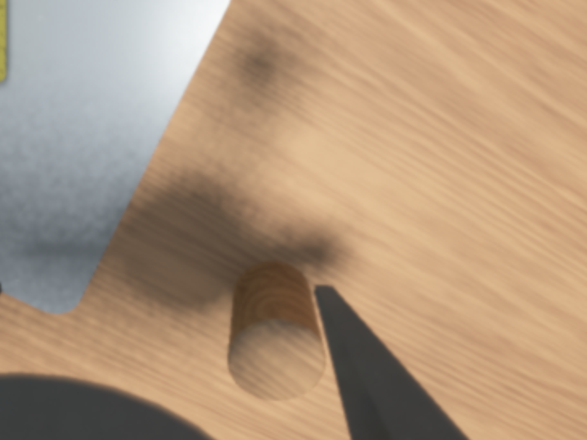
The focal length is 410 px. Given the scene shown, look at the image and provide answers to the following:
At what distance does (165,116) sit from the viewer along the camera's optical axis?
14.8 centimetres

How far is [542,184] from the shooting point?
0.570 feet

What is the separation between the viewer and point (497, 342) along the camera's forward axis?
0.202 metres

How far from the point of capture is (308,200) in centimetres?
16.7

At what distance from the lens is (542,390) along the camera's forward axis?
0.214 meters

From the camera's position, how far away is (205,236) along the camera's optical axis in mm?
169

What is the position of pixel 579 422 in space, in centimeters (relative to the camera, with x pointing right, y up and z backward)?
(13.3, -9.4, -22.3)

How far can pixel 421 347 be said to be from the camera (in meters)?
0.199

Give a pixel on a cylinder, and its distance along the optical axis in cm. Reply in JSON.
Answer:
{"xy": [275, 334], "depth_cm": 13.8}

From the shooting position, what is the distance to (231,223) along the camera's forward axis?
167 millimetres

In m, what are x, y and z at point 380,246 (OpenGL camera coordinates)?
(0.034, -0.010, -0.178)
